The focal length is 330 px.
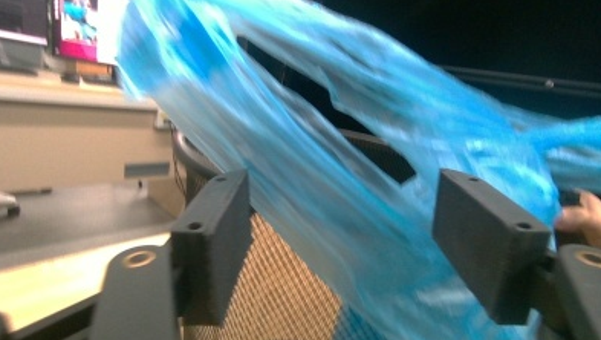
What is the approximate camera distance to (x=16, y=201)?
172.4 cm

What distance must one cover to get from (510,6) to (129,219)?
6.618ft

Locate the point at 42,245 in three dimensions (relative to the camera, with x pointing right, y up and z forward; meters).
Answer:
(-1.175, -0.345, 1.526)

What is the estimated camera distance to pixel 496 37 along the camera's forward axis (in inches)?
42.48

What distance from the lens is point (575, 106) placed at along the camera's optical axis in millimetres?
963

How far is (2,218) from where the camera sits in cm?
168.4

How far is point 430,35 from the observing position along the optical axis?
4.021ft

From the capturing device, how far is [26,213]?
1.766 meters

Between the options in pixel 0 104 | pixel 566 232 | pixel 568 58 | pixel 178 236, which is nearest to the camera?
pixel 178 236

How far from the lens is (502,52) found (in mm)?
1073

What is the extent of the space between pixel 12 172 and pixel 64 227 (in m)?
0.519

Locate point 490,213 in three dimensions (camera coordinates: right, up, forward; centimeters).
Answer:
(4.4, -1.0, 7.5)

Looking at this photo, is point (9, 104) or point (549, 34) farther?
point (9, 104)

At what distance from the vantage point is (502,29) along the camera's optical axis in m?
1.065

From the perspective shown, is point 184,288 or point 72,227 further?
point 72,227

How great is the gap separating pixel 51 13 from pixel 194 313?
1931mm

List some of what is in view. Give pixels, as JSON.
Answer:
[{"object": "blurred bag", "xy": [329, 181]}, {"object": "mesh", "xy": [283, 296]}]

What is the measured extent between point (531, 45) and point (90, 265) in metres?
1.276
